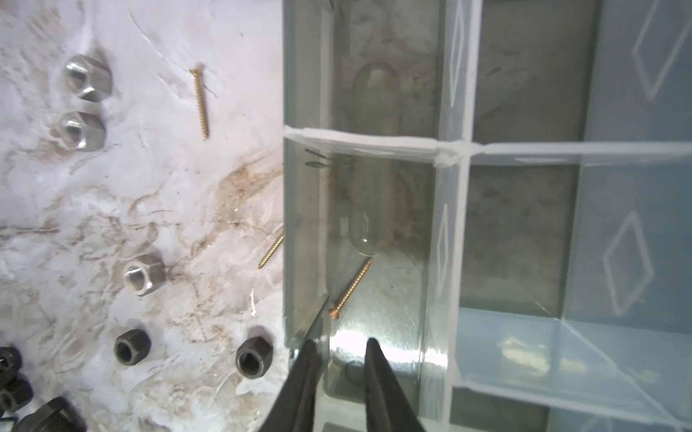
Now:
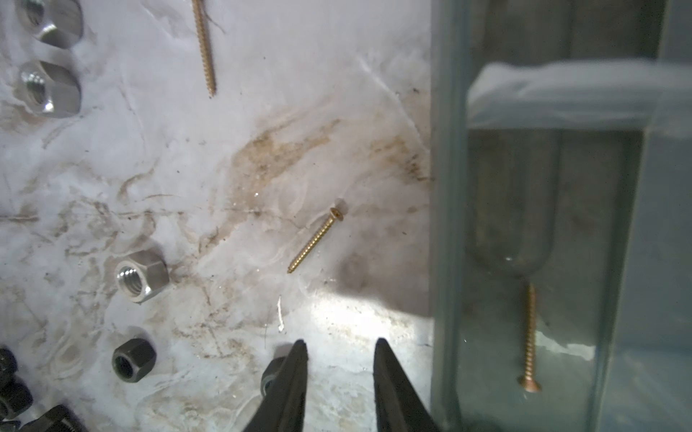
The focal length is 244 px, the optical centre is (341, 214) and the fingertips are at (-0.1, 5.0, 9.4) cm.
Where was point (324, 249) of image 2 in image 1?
[285, 250]
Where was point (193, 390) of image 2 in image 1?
[181, 372]
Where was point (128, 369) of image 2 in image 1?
[127, 354]
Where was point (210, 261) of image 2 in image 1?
[200, 262]
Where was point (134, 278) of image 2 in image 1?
[138, 276]
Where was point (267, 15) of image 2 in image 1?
[246, 87]
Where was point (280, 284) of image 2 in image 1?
[253, 278]
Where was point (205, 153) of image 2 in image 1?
[199, 179]
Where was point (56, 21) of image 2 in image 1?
[94, 85]
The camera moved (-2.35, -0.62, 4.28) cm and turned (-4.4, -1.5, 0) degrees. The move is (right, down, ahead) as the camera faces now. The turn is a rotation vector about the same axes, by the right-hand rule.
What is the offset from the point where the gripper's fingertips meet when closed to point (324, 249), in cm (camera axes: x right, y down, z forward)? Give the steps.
In image 1: (285, 250)
Lens distortion: small
Corrected for the turn = (285, 250) rotated by (4.4, 1.5, 0) degrees = (292, 231)
Parallax in x = 292 - 324 = -32 px
Pixels from centre = 292 - 341 = -49 px
Depth = (focal length * move right - pixels from centre * move ahead) / parallax = (244 * (-2.35) - (-49) * 4.28) / (-32) = (-573.4 - (-209.72)) / (-32) = -363.68 / (-32) = 11.4 cm
Right of the camera = (x - centre x) * depth / focal length = (324 - 341) * 11.4 / 244 = -0.8 cm
Down from the camera = (y - centre y) * depth / focal length = (249 - 214) * 11.4 / 244 = 1.6 cm
From the fingertips = (right, down, depth) - fingertips = (-0.8, 1.6, 11.4) - (-0.1, 5.0, 9.4) = (-0.7, -3.4, 2.0) cm
Between the fingers? no
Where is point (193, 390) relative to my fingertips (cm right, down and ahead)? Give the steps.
In image 1: (181, 372)
Lens distortion: small
Corrected for the turn = (181, 372) rotated by (4.4, 1.5, 0) degrees = (197, 344)
Parallax in y = 344 - 390 = -46 px
Pixels from centre = 344 - 214 = 130 px
Depth = (focal length * move down - pixels from centre * move ahead) / parallax = (244 * (-0.62) - 130 * 4.28) / (-46) = (-151.28 - 556.4) / (-46) = -707.68 / (-46) = 15.4 cm
Right of the camera: about -9.4 cm
Down from the camera: about 10.4 cm
From the fingertips = (right, down, depth) - fingertips = (-9.4, 10.4, 15.4) - (-0.1, 5.0, 9.4) = (-9.3, 5.4, 6.0) cm
Between the fingers? no
